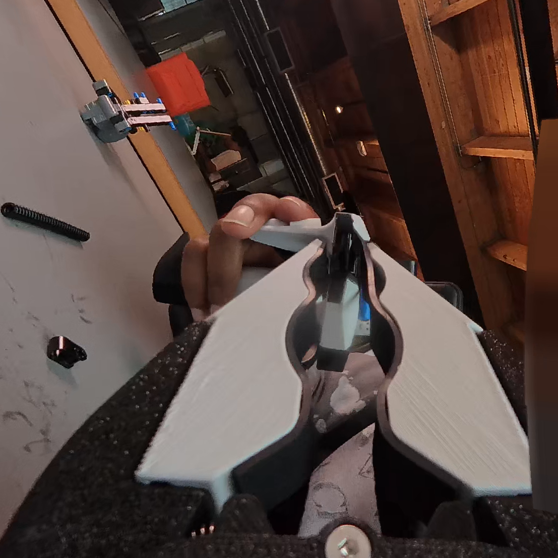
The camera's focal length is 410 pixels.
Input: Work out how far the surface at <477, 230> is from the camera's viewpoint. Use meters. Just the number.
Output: 4.374
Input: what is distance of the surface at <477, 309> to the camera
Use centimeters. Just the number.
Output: 450.8
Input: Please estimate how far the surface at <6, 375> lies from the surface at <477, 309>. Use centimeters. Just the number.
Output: 503.0
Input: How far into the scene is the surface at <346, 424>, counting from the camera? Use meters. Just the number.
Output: 0.418
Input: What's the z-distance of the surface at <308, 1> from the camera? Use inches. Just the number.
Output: 192.2
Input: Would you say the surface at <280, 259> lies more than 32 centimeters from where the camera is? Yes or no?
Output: no
